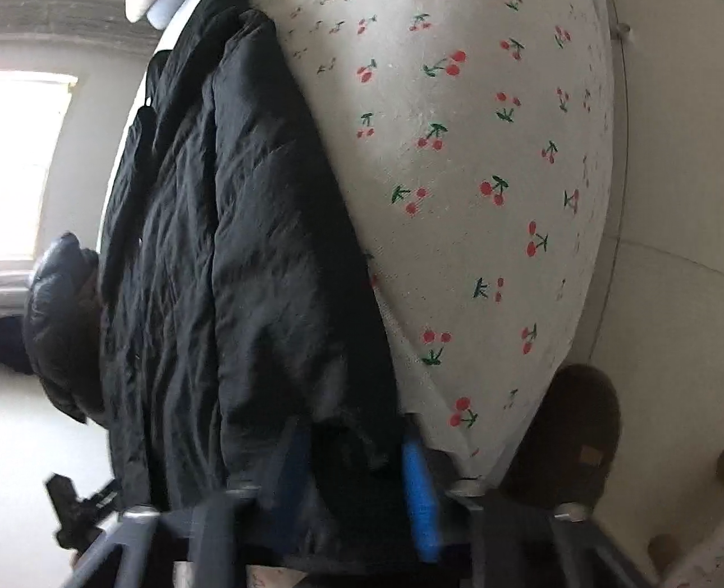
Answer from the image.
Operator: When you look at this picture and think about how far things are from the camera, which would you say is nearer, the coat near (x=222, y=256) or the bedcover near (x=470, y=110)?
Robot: The bedcover.
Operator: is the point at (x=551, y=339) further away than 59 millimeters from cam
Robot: Yes.
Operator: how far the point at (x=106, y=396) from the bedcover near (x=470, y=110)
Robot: 611 millimeters.
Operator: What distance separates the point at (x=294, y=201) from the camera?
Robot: 129 millimeters.
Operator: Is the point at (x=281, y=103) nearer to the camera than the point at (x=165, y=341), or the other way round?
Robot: The point at (x=281, y=103).
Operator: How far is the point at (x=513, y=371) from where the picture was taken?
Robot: 136 millimeters.
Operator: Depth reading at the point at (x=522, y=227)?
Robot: 120 millimeters.
